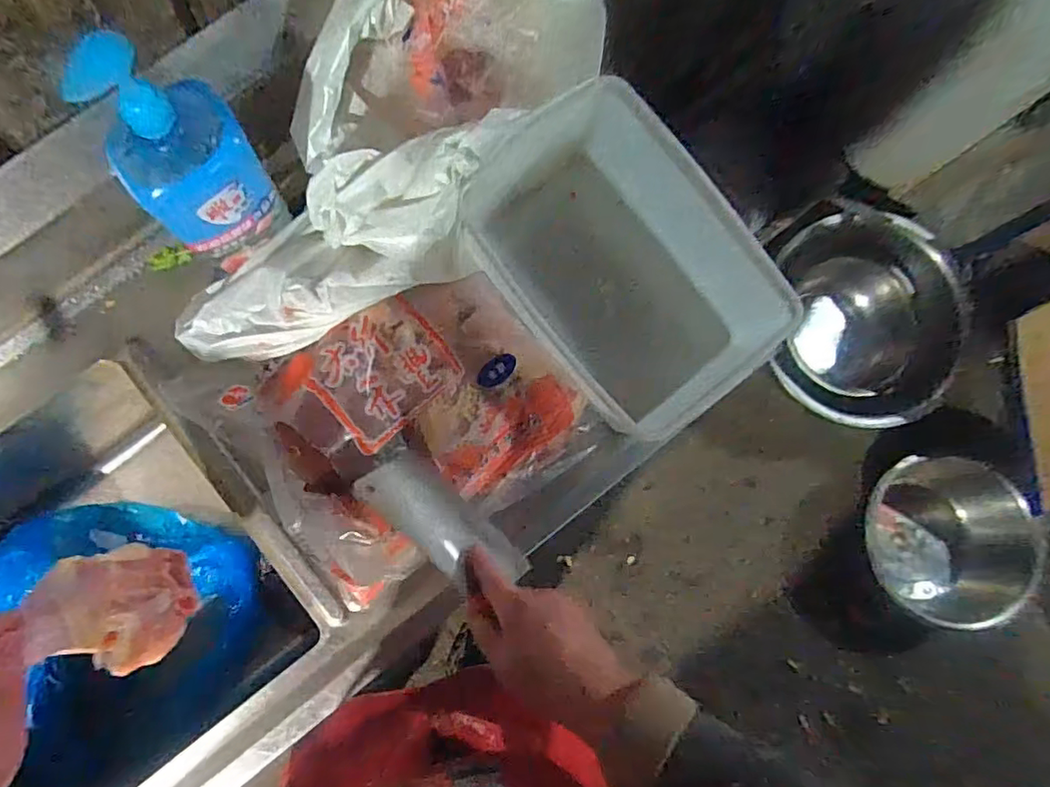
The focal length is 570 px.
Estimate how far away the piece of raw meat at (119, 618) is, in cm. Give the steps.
Opposite edges: (18, 608), (199, 608)
Real size ≈ 15.9 cm
Apparent size = 199 − 18 = 181 px
Depth = focal length × real size ÷ apparent size = 570 × 15.9 ÷ 181 = 50.1 cm
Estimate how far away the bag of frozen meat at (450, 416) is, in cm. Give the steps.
Opposite edges: (274, 513), (530, 334)
Real size ≈ 33.1 cm
Apparent size = √((530 − 274)² + (513 − 334)²) = 312 px
Depth = focal length × real size ÷ apparent size = 570 × 33.1 ÷ 312 = 60.5 cm
